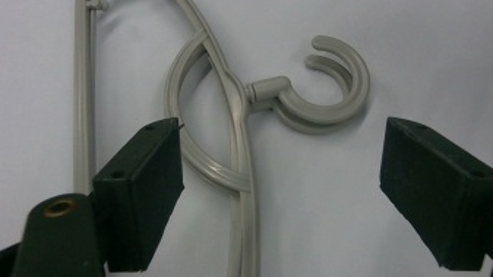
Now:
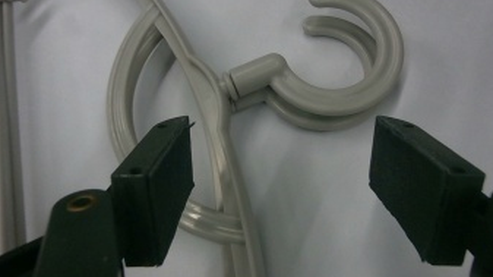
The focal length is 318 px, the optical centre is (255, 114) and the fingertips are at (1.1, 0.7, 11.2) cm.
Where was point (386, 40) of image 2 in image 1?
[359, 76]
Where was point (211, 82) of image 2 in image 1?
[238, 88]
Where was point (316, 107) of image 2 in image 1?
[308, 116]
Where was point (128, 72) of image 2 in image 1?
[180, 75]
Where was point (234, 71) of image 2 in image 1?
[255, 83]
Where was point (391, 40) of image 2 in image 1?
[363, 78]
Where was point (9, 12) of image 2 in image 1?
[94, 17]
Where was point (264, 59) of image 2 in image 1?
[276, 78]
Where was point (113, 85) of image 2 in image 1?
[169, 83]
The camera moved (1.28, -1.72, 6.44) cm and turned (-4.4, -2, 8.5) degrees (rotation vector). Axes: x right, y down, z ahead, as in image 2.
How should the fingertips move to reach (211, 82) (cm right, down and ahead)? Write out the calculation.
Same point in image 1: (238, 88)
Lens distortion: small
Without the rotation = (238, 88) rotated by (4.4, 2, -8.5) degrees = (243, 65)
Shift in x = 243 - 211 = 32 px
Pixels from centre = 243 - 255 = -12 px
Depth = (focal length × move right - pixels from centre × move ahead) / shift = (318 × 1.28 - (-12) × 6.44) / 32 = (407.04 - (-77.28)) / 32 = 484.32 / 32 = 15.1 cm
Right of the camera = (x - centre x) × depth / focal length = (211 - 255) × 15.1 / 318 = -2.1 cm
Down from the camera = (y - centre y) × depth / focal length = (82 - 114) × 15.1 / 318 = -1.5 cm
Offset = (right, down, depth) - fingertips = (-2.1, -1.5, 15.1) - (1.1, 0.7, 11.2) = (-3.2, -2.2, 3.9) cm
Would the fingertips close on that exact spot? no
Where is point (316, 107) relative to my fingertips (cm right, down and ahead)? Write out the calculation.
Same point in image 1: (308, 116)
Lens distortion: small
Without the rotation = (308, 116) rotated by (4.4, 2, -8.5) degrees = (318, 83)
Shift in y = 83 - 107 = -24 px
Pixels from centre = 83 - 114 = -31 px
Depth = (focal length × move down - pixels from centre × move ahead) / shift = (318 × (-1.72) - (-31) × 6.44) / (-24) = (-546.96 - (-199.64)) / (-24) = -347.32 / (-24) = 14.5 cm
Right of the camera = (x - centre x) × depth / focal length = (316 - 255) × 14.5 / 318 = 2.8 cm
Down from the camera = (y - centre y) × depth / focal length = (107 - 114) × 14.5 / 318 = -0.3 cm
Offset = (right, down, depth) - fingertips = (2.8, -0.3, 14.5) - (1.1, 0.7, 11.2) = (1.7, -1.0, 3.3) cm
Would the fingertips close on that exact spot? no
